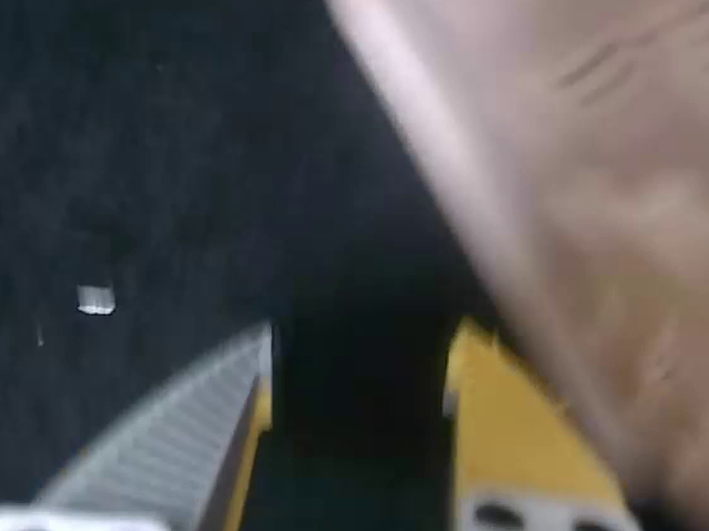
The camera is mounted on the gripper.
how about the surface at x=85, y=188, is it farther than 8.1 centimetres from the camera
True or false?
True.

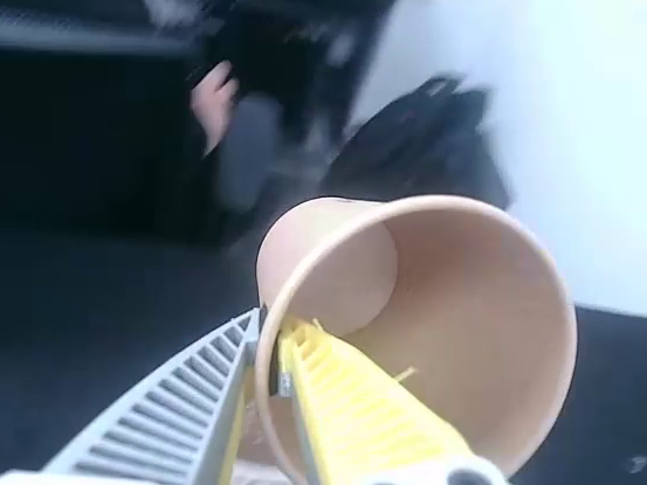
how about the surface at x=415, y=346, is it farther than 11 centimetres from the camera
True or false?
True.

